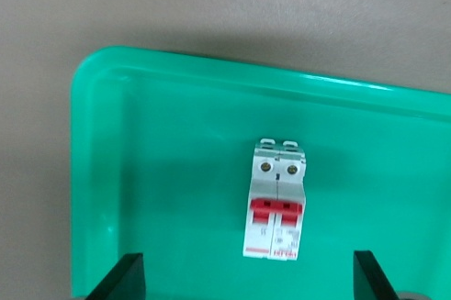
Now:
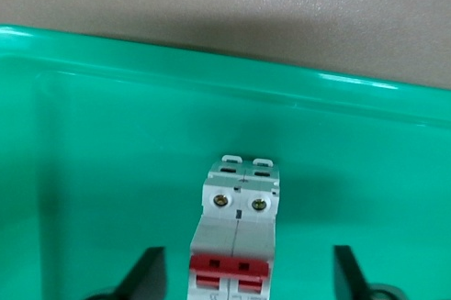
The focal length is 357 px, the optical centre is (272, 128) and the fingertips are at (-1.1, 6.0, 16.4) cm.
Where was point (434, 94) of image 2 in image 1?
[413, 93]
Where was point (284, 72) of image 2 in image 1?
[307, 77]
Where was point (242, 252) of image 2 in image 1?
[284, 197]
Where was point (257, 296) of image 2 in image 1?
[293, 230]
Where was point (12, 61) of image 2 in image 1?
[114, 71]
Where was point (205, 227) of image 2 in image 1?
[256, 184]
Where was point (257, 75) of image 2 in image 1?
[290, 80]
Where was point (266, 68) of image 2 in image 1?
[295, 75]
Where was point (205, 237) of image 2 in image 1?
[257, 189]
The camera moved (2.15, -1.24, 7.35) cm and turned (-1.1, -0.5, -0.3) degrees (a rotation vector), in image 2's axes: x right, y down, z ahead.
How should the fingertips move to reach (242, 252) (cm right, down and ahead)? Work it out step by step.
In image 1: (284, 197)
Lens distortion: small
With the camera's turn undone = (284, 197) rotated by (1.1, 0.5, 0.3) degrees = (287, 190)
Parallax in y = 190 - 252 = -62 px
Pixels from centre = 190 - 128 = 62 px
Depth = (focal length * move down - pixels from centre * move ahead) / parallax = (357 * (-1.24) - 62 * 7.35) / (-62) = (-442.68 - 455.7) / (-62) = -898.38 / (-62) = 14.5 cm
Right of the camera = (x - centre x) * depth / focal length = (242 - 272) * 14.5 / 357 = -1.2 cm
Down from the camera = (y - centre y) * depth / focal length = (252 - 128) * 14.5 / 357 = 5.0 cm
Offset = (right, down, depth) - fingertips = (-1.2, 5.0, 14.5) - (-1.1, 6.0, 16.4) = (-0.1, -1.0, -1.9) cm
Would closing now pinch that exact spot? maybe
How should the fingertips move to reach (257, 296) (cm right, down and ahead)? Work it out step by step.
In image 1: (293, 230)
Lens distortion: small
With the camera's turn undone = (293, 230) rotated by (1.1, 0.5, 0.3) degrees = (295, 223)
Parallax in y = 223 - 296 = -73 px
Pixels from centre = 223 - 128 = 95 px
Depth = (focal length * move down - pixels from centre * move ahead) / parallax = (357 * (-1.24) - 95 * 7.35) / (-73) = (-442.68 - 698.25) / (-73) = -1140.93 / (-73) = 15.6 cm
Right of the camera = (x - centre x) * depth / focal length = (257 - 272) * 15.6 / 357 = -0.7 cm
Down from the camera = (y - centre y) * depth / focal length = (296 - 128) * 15.6 / 357 = 7.3 cm
Offset = (right, down, depth) - fingertips = (-0.7, 7.3, 15.6) - (-1.1, 6.0, 16.4) = (0.4, 1.3, -0.8) cm
Would closing now pinch that exact spot? maybe
